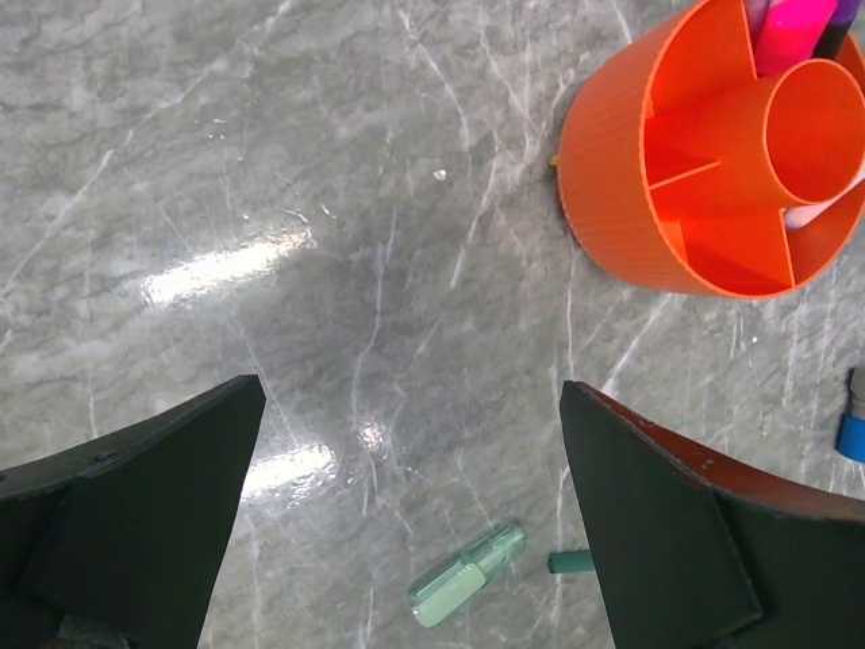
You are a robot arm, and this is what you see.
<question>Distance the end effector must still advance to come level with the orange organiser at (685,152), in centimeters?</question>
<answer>16.2</answer>
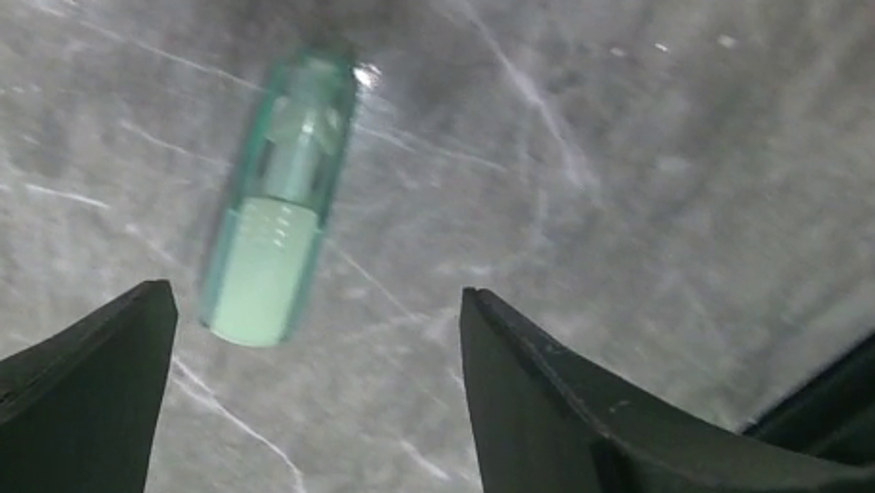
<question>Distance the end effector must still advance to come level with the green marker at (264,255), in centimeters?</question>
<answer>3.1</answer>
